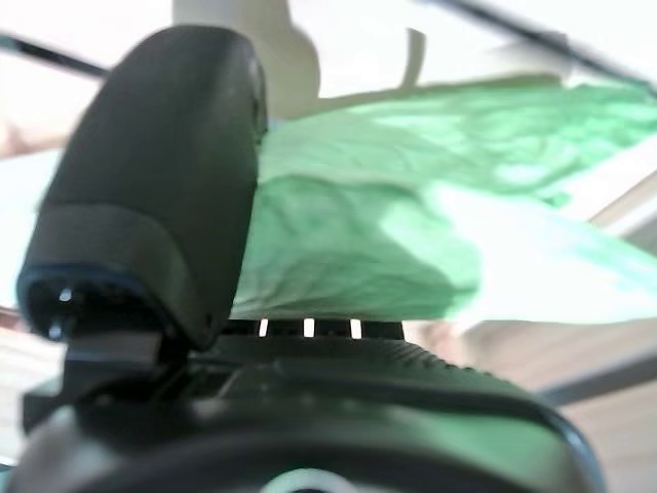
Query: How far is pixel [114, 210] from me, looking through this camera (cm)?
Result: 5.2 cm.
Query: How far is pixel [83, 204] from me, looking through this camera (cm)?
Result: 5.2 cm.
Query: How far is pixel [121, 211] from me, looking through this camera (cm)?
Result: 5.2 cm.
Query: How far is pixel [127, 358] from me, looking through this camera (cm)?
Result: 5.1 cm.
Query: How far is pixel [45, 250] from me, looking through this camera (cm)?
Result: 4.9 cm.
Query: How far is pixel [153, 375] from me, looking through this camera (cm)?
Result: 5.1 cm.
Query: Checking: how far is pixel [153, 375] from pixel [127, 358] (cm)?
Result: 0.5 cm.
